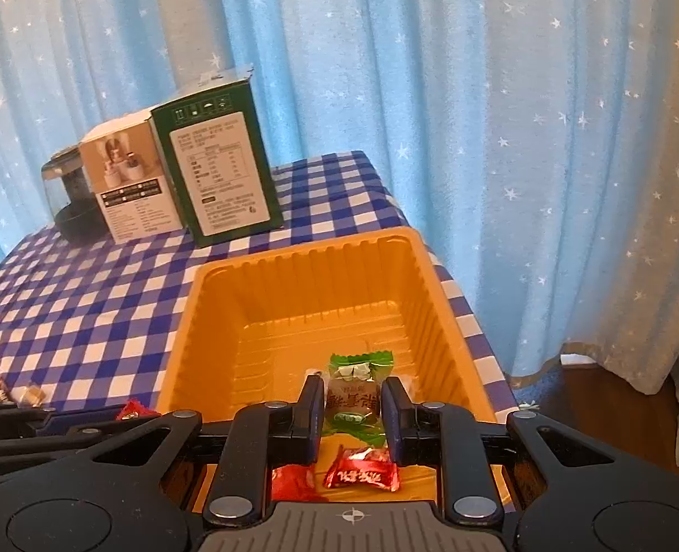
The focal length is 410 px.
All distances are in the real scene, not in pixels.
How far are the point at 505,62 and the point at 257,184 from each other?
1.631 ft

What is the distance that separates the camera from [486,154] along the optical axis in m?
0.768

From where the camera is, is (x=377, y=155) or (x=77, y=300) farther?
(x=377, y=155)

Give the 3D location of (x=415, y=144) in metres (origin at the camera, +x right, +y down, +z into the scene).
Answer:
(0.152, -0.268, 0.812)

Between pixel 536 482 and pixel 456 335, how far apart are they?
8.27 inches

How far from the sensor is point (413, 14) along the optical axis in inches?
25.76

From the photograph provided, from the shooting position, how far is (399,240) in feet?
1.252

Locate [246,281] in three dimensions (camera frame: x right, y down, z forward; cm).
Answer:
(-8.9, 0.5, 39.4)

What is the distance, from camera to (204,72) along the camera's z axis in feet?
2.188

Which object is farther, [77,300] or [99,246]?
[99,246]

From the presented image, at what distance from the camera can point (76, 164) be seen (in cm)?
59.7

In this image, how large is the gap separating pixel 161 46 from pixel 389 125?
21.30 inches

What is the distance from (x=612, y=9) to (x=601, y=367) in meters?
1.029

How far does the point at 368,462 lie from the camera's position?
0.843ft

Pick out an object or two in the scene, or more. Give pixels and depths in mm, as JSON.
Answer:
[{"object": "green-wrapped candy", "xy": [353, 397], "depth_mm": 137}, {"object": "orange tray", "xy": [298, 292], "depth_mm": 400}]

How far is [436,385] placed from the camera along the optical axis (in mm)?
285

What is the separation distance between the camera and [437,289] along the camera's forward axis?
1.022 feet

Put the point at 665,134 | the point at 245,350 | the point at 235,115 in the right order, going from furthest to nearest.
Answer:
1. the point at 665,134
2. the point at 235,115
3. the point at 245,350
